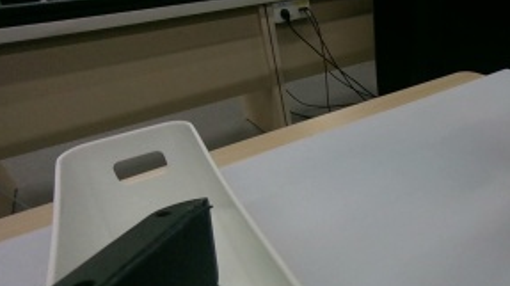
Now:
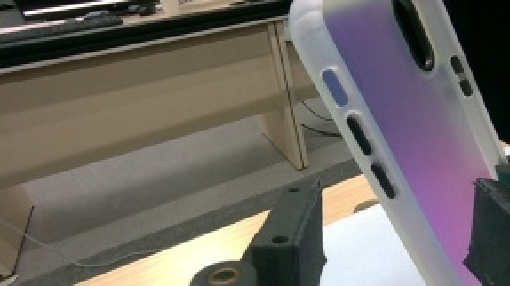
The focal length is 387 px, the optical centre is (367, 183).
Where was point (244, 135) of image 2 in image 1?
[227, 121]
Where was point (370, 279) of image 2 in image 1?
[407, 142]
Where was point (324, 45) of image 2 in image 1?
out of view
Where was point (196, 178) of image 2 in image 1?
hidden
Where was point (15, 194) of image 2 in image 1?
out of view
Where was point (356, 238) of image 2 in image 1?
[389, 124]
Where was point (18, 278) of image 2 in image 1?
hidden
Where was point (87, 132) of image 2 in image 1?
[85, 105]
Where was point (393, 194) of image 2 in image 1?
moved
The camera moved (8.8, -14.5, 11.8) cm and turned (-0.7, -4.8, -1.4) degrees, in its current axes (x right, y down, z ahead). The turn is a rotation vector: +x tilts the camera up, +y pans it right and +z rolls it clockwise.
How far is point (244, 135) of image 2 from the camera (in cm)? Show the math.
Match in image 1: (227, 121)
Lens distortion: small
Without the rotation = (227, 121) rotated by (0.7, 4.8, 1.4) degrees = (264, 115)
Disparity in x = 264 - 244 = 20 px
Pixels from centre = 264 - 367 = -103 px
Depth = (focal length * move right - pixels from centre * move ahead) / disparity = (387 * 8.8 - (-103) * 11.8) / 20 = (3405.6 - (-1215.4)) / 20 = 4621 / 20 = 231.1 cm
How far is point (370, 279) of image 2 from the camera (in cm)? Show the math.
Match in image 1: (407, 142)
Lens distortion: small
Without the rotation = (407, 142) rotated by (0.7, 4.8, 1.4) degrees = (441, 138)
Disparity in y = 138 - 279 = -141 px
Pixels from centre = 138 - 183 = -45 px
Depth = (focal length * move down - pixels from centre * move ahead) / disparity = (387 * (-14.5) - (-45) * 11.8) / (-141) = (-5611.5 - (-531)) / (-141) = -5080.5 / (-141) = 36.0 cm
